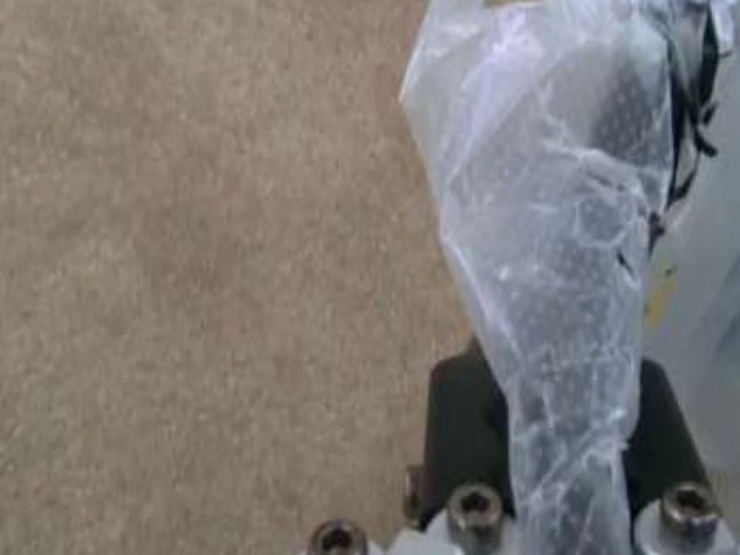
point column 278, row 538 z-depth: 36 cm
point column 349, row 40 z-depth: 55 cm
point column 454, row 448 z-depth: 11 cm
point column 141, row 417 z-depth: 38 cm
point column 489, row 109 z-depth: 11 cm
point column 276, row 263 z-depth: 44 cm
